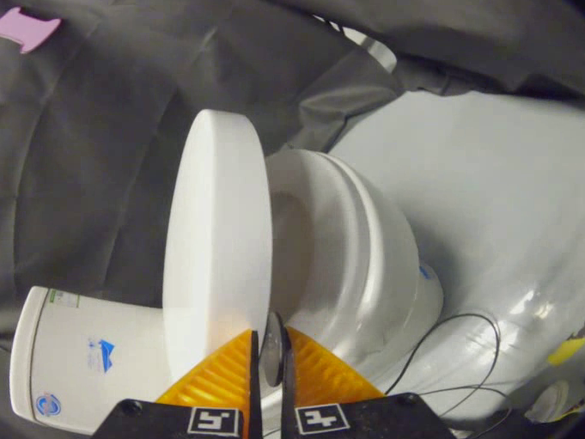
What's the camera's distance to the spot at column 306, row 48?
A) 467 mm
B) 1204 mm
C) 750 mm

C) 750 mm

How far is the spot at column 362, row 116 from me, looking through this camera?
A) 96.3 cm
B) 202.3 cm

A) 96.3 cm

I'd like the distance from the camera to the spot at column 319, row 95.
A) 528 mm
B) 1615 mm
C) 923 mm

C) 923 mm

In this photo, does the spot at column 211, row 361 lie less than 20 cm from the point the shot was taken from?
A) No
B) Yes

B) Yes

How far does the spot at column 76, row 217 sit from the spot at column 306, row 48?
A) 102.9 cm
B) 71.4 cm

A) 102.9 cm

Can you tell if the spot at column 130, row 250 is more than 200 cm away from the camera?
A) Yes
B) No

B) No

